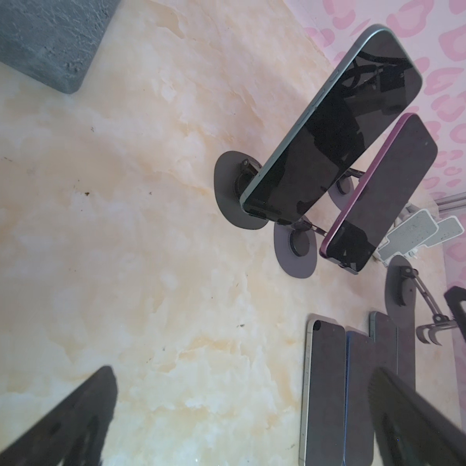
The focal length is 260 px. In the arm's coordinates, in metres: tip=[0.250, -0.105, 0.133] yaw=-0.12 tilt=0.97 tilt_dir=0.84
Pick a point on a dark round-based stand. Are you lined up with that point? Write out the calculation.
Dark round-based stand: pixel (234, 175)
Where the gripper would land, going straight down: (125, 349)
Error right in the picture ≈ 0.094 m
Error up in the picture ≈ 0.156 m
Picture right, in the arm's axes = (cos(yaw), sin(yaw)) = (cos(-0.12), sin(-0.12)) = (0.993, -0.120)
Picture up, in the arm's axes = (-sin(yaw), cos(yaw)) = (0.120, 0.993)
Move = error right · picture right + error up · picture up = 0.094 · (0.993, -0.120) + 0.156 · (0.120, 0.993) = (0.112, 0.144) m
Goal = tip + move = (0.250, -0.105) + (0.112, 0.144) = (0.362, 0.039) m
Distance to move = √(0.112² + 0.144²) = 0.182 m
Lined up (within 0.02 m)? 0.182 ≥ 0.02, so no
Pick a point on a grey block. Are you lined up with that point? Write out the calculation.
Grey block: pixel (42, 36)
Where the gripper would land, going straight down: (125, 349)
Error right in the picture ≈ -0.078 m
Error up in the picture ≈ 0.179 m
Picture right, in the arm's axes = (cos(yaw), sin(yaw)) = (cos(-0.12), sin(-0.12)) = (0.993, -0.120)
Picture up, in the arm's axes = (-sin(yaw), cos(yaw)) = (0.120, 0.993)
Move = error right · picture right + error up · picture up = -0.078 · (0.993, -0.120) + 0.179 · (0.120, 0.993) = (-0.056, 0.187) m
Goal = tip + move = (0.250, -0.105) + (-0.056, 0.187) = (0.194, 0.082) m
Distance to move = √((-0.056)² + 0.187²) = 0.195 m
Lined up (within 0.02 m)? 0.195 ≥ 0.02, so no
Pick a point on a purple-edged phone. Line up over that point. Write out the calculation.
Purple-edged phone: pixel (402, 162)
Where the gripper would land, going straight down: (125, 349)
Error right in the picture ≈ 0.199 m
Error up in the picture ≈ 0.152 m
Picture right, in the arm's axes = (cos(yaw), sin(yaw)) = (cos(-0.12), sin(-0.12)) = (0.993, -0.120)
Picture up, in the arm's axes = (-sin(yaw), cos(yaw)) = (0.120, 0.993)
Move = error right · picture right + error up · picture up = 0.199 · (0.993, -0.120) + 0.152 · (0.120, 0.993) = (0.216, 0.127) m
Goal = tip + move = (0.250, -0.105) + (0.216, 0.127) = (0.466, 0.022) m
Distance to move = √(0.216² + 0.127²) = 0.251 m
Already lined up (within 0.02 m)? 0.251 ≥ 0.02, so no
